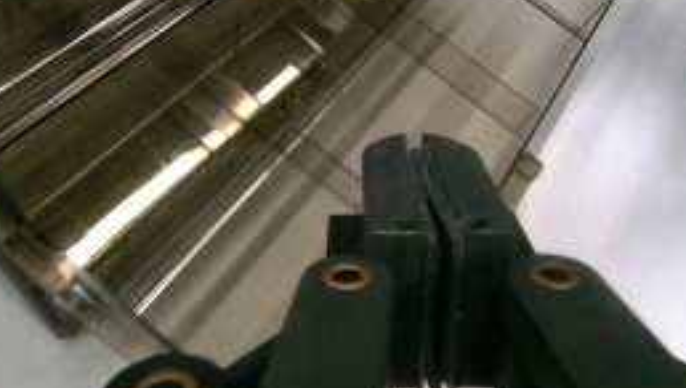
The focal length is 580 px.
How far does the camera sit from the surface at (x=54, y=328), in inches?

7.3 in

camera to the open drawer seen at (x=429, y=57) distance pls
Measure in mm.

277 mm

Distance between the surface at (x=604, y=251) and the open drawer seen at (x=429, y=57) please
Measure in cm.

11.9 cm

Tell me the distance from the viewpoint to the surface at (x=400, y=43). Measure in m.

0.278 m

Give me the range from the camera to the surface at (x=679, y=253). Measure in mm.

250 mm

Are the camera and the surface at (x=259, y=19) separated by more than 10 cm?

yes

